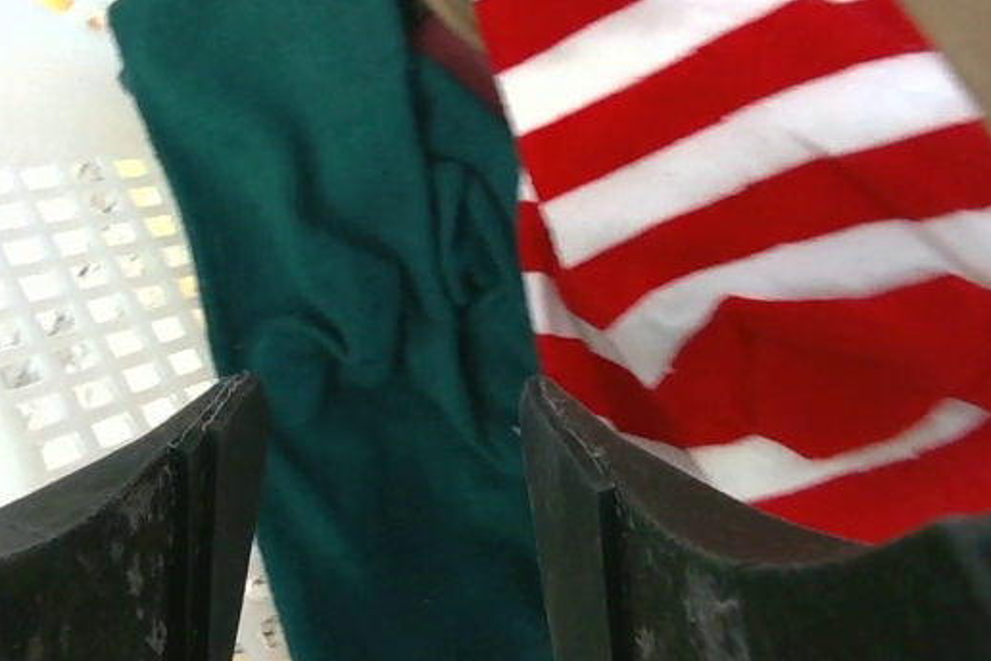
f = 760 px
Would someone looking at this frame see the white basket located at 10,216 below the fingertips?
No.

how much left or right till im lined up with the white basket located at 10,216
Left 9.6 centimetres.

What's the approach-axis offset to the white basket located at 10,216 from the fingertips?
About 5.5 centimetres.

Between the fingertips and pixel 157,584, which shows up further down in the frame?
Pixel 157,584.

